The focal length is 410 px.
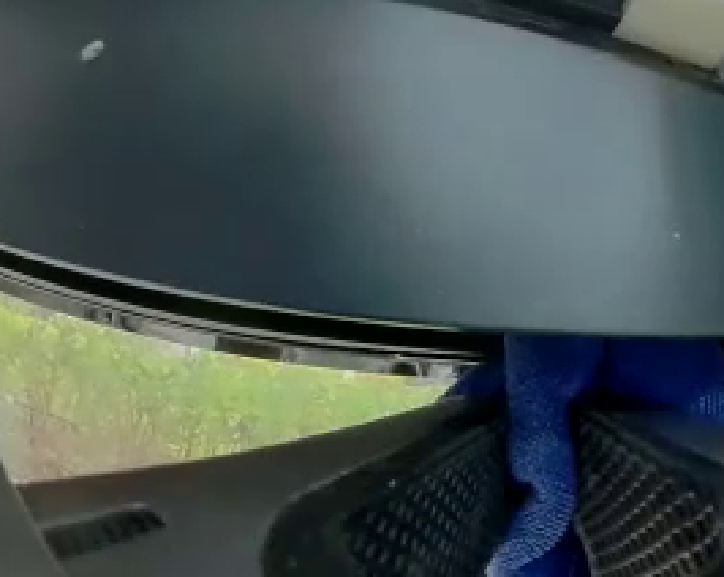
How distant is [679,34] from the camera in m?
0.062

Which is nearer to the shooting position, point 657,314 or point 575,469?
point 657,314

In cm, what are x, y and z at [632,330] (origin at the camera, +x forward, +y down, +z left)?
(5.6, 0.9, -4.2)

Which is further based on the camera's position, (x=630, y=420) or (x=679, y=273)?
(x=630, y=420)

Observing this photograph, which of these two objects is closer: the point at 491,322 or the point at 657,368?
the point at 491,322

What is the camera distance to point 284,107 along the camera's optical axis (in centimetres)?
7.0

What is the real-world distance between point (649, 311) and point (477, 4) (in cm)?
7.2

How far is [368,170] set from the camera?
0.066 meters

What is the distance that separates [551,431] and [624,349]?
0.029 m

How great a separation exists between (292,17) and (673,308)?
91 millimetres

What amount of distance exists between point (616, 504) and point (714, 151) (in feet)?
0.285

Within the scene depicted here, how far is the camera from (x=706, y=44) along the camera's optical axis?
6.0 centimetres

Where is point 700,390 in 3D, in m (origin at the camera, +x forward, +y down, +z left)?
(0.077, 0.030, -0.078)

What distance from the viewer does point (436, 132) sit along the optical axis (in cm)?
6.6

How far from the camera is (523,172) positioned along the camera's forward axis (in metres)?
0.063

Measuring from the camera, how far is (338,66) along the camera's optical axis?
70mm

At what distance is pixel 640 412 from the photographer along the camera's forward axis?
0.082 metres

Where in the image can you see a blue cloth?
[526,575]
